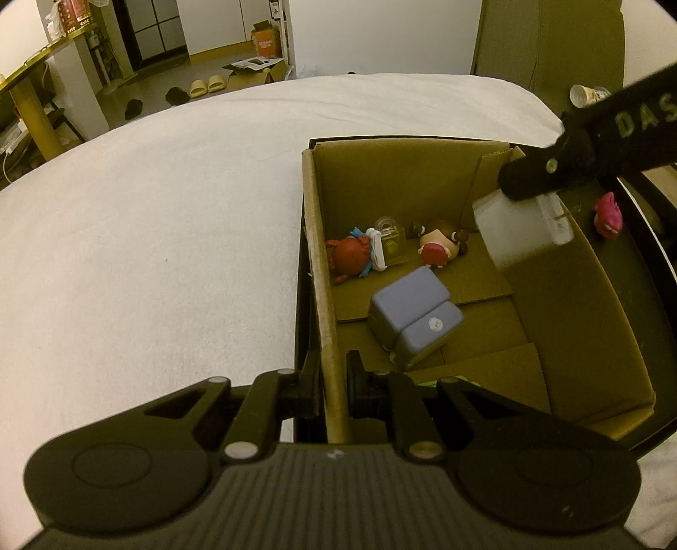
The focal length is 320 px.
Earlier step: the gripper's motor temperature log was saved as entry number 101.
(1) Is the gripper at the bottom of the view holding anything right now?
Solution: No, nothing can be seen held between its two black fingers.
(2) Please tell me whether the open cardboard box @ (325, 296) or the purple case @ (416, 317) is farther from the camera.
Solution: the purple case
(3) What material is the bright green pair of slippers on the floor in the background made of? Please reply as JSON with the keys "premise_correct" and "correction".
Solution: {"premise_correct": false, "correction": "No bright green slippers are visible; the footwear on the floor is pale yellow and dark-coloured."}
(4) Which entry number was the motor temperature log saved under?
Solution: It was saved as entry number 101.
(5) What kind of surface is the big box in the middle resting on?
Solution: It rests on a surface covered with a white cloth.
